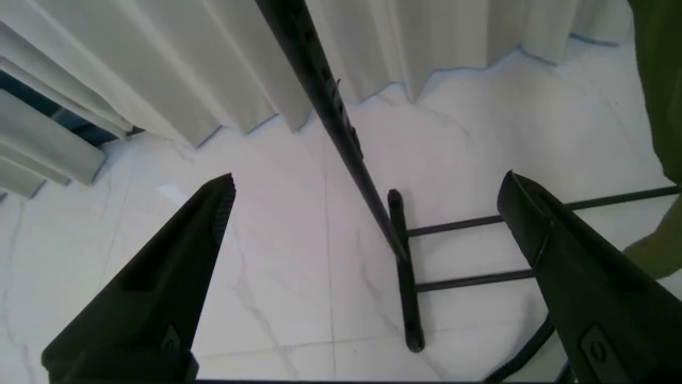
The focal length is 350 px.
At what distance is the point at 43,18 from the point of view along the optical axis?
886mm

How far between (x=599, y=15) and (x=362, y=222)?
0.858m

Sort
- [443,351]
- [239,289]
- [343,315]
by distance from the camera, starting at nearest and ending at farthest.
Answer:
[443,351] < [343,315] < [239,289]

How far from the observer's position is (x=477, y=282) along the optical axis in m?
0.795

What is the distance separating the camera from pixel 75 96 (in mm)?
1159

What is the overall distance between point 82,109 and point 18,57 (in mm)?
236

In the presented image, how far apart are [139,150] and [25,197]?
0.573 m

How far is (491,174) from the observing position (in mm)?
915

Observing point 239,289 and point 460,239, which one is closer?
point 460,239

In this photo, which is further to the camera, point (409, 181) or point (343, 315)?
point (409, 181)

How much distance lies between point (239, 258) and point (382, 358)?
0.492 m

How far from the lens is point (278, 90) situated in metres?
1.081

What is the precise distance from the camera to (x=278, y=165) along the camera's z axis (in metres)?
1.143

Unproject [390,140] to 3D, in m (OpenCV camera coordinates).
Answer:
(0.161, -0.164, 1.065)

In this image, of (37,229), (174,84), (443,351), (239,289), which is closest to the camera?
(443,351)

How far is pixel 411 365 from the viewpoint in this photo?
0.758 m

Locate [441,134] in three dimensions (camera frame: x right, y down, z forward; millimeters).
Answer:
(304, -173, 1018)

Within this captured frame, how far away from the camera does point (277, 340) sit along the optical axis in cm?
87.0

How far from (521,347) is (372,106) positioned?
79.7cm

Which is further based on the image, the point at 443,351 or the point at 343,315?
the point at 343,315

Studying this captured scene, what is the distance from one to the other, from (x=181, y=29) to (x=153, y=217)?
0.631 metres

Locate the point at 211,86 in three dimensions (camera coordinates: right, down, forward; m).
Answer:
(-0.400, -0.338, 1.092)

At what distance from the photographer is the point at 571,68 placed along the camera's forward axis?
0.989m
